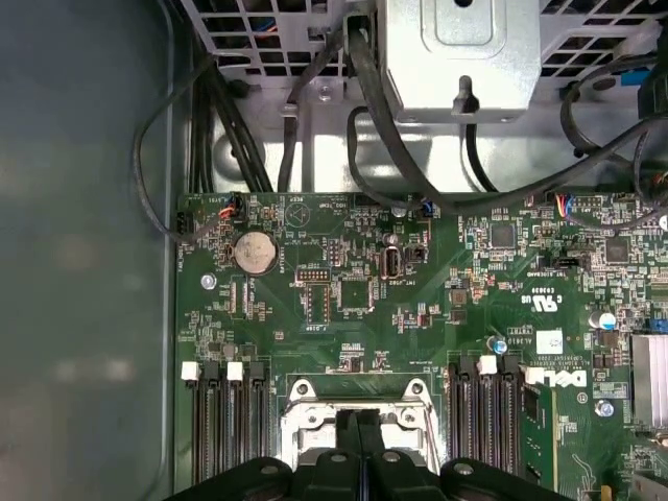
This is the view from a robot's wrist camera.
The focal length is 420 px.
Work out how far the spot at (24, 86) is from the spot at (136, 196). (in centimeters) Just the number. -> 6
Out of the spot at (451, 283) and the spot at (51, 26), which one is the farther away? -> spot at (451, 283)
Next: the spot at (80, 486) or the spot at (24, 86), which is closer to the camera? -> spot at (24, 86)
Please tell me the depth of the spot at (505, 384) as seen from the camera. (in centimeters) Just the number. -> 20
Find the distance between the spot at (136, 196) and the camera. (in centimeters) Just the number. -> 17
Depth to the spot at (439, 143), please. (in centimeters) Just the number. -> 22
